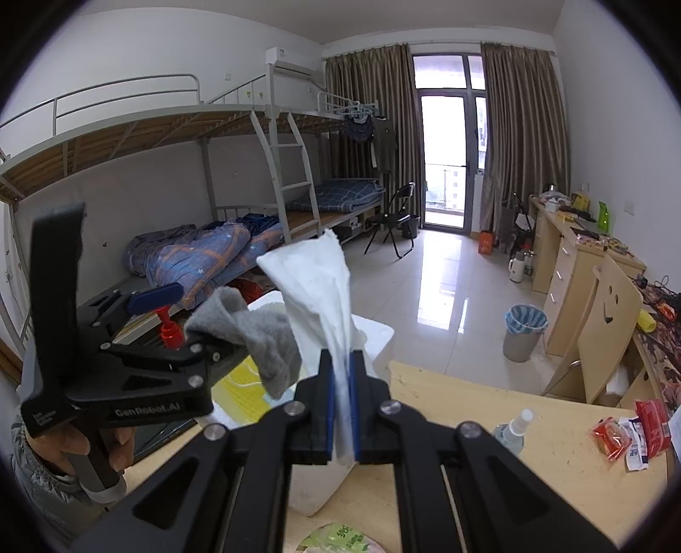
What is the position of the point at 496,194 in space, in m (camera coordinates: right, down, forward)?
(1.865, -1.139, 2.564)

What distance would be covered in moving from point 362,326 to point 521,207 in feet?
9.065

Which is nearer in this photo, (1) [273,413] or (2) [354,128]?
(1) [273,413]

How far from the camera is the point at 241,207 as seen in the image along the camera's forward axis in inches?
79.27

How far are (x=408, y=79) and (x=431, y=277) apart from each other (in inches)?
104.21

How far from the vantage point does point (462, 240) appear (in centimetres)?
300.6

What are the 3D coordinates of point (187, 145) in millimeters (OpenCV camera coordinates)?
(-1398, -1314, 1812)

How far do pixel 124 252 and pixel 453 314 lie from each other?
253.3 cm

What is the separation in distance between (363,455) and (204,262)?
135.7 centimetres

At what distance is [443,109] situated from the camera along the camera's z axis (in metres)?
2.621

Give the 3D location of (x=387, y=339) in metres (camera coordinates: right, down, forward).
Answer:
(0.043, 0.046, 0.235)

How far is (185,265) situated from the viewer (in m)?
1.163

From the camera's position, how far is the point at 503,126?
2.168 m

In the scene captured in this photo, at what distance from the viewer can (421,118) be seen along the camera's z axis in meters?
2.758

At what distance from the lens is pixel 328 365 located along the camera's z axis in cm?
10.1

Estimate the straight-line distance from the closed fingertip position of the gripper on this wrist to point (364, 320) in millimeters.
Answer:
138

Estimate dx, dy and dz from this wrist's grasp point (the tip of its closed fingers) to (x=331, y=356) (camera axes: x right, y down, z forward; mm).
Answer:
(-5, -8, -21)

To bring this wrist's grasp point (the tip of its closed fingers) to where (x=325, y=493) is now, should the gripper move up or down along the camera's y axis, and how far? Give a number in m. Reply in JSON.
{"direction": "down", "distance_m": 0.168}

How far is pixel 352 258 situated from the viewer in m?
2.677

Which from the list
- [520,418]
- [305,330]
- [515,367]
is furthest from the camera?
[515,367]

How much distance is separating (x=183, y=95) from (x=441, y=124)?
3.033 m

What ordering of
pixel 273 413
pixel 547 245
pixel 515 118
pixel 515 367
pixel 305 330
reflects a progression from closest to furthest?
pixel 273 413 < pixel 305 330 < pixel 515 367 < pixel 547 245 < pixel 515 118

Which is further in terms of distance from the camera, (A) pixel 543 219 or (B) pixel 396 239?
(B) pixel 396 239

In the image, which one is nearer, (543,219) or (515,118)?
(543,219)

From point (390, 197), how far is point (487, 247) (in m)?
1.460

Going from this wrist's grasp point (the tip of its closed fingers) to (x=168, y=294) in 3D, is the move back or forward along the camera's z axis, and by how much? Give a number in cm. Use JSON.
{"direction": "forward", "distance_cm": 7.0}

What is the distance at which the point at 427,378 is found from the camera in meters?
0.378
